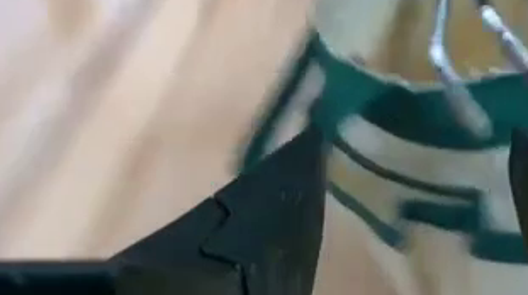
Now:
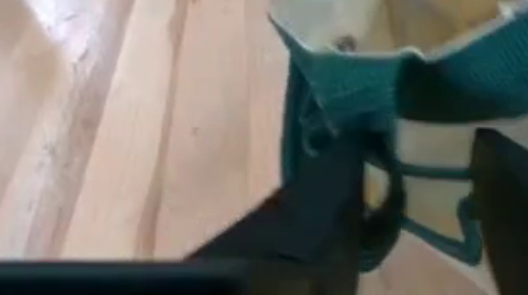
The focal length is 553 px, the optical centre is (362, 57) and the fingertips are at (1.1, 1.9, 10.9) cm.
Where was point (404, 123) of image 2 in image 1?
[375, 129]
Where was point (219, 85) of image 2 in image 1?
[228, 66]
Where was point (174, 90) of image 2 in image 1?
[188, 58]
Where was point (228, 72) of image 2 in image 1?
[239, 57]
